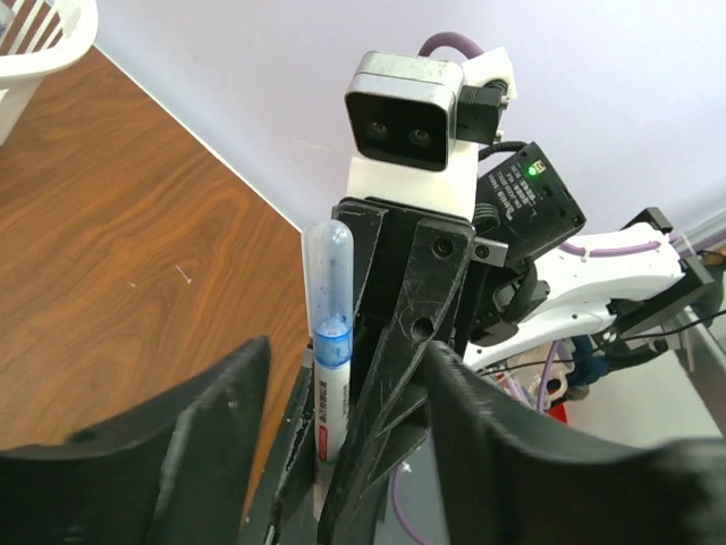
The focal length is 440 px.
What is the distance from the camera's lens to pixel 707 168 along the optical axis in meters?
0.612

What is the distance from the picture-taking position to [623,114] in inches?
23.18

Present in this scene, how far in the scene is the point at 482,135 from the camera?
7.05 inches

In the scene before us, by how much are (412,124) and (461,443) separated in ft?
0.404

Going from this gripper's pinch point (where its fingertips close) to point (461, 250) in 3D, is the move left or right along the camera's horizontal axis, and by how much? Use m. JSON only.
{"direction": "right", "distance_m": 0.044}

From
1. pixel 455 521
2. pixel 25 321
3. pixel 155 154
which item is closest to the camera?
pixel 455 521

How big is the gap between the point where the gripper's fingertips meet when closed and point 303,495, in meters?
0.053

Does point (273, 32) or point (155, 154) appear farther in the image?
point (273, 32)

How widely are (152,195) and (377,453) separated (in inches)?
18.48

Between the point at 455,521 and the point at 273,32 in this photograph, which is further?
the point at 273,32

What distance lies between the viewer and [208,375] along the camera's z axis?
0.348 feet

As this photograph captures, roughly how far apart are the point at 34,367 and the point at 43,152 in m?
0.235

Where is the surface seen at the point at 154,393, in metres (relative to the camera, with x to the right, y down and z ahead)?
(-0.194, 0.105, 0.395)

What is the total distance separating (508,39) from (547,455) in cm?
62.1

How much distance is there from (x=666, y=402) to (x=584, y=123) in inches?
90.74

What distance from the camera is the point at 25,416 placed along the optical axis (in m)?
0.317

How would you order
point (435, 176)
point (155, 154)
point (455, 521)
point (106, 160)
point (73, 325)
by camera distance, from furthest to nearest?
1. point (155, 154)
2. point (106, 160)
3. point (73, 325)
4. point (435, 176)
5. point (455, 521)

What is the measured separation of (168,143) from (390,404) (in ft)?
1.832

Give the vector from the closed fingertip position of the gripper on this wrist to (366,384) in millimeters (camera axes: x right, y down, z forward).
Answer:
(7, 16, 16)

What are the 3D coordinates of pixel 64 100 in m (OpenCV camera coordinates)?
(-0.351, -0.201, 0.501)

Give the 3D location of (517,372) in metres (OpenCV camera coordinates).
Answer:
(0.315, 0.207, 0.944)

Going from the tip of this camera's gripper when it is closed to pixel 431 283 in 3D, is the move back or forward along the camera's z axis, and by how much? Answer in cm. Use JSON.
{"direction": "forward", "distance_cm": 2.5}

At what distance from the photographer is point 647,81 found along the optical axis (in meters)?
0.561

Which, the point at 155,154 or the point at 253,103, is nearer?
the point at 155,154

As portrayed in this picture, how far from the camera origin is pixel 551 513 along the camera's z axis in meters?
0.054

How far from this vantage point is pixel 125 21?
62.9cm

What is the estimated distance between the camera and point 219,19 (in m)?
0.608
